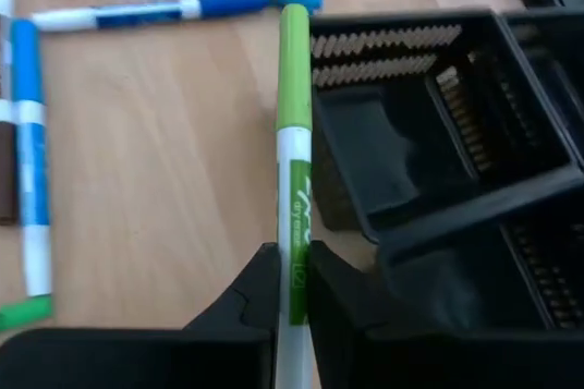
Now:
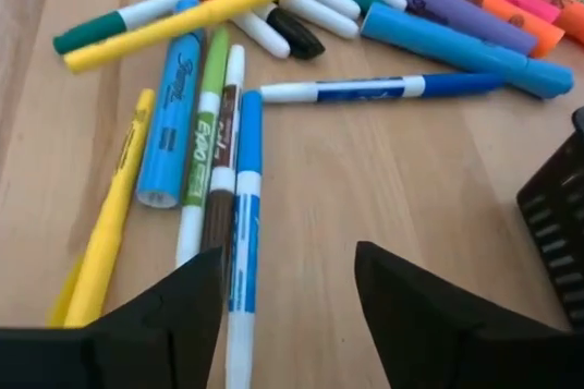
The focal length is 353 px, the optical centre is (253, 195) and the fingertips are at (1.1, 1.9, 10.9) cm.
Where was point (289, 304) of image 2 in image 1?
[87, 212]
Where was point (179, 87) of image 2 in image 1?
out of view
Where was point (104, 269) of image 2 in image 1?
out of view
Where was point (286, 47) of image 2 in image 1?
out of view
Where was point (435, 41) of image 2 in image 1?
out of view
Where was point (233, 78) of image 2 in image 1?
out of view
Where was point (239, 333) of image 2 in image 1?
[35, 242]
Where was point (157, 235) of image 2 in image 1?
out of view
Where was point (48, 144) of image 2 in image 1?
out of view
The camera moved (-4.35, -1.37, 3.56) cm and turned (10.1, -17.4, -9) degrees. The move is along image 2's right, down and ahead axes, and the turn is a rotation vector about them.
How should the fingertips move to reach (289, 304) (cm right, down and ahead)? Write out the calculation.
Match in image 1: (87, 212)
Lens distortion: small
With the camera's turn undone = (87, 212) rotated by (-10.1, 17.4, 9) degrees = (198, 255)
Parallax in x = 198 - 289 = -91 px
Pixels from centre = 198 - 253 = -55 px
Depth = (focal length * move right - pixels from centre * move ahead) / parallax = (353 * (-4.35) - (-55) * 3.56) / (-91) = (-1535.55 - (-195.8)) / (-91) = -1339.75 / (-91) = 14.7 cm
Right of the camera = (x - centre x) * depth / focal length = (289 - 253) * 14.7 / 353 = 1.5 cm
Down from the camera = (y - centre y) * depth / focal length = (304 - 195) * 14.7 / 353 = 4.5 cm
Offset = (right, down, depth) - fingertips = (1.5, 4.5, 14.7) - (1.1, 1.9, 10.9) = (0.4, 2.6, 3.8) cm
Is that point where the fingertips would close? no
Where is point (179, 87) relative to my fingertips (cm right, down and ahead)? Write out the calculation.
Match in image 1: out of view, so can't triangulate
Estimated depth ≈ 16.4 cm
Right of the camera = (x - centre x) * depth / focal length = (179 - 253) * 16.4 / 353 = -3.4 cm
Down from the camera = (y - centre y) * depth / focal length = (87 - 195) * 16.4 / 353 = -5.0 cm
Offset = (right, down, depth) - fingertips = (-3.4, -5.0, 16.4) - (1.1, 1.9, 10.9) = (-4.5, -6.9, 5.5) cm
Is that point where the fingertips would close? no
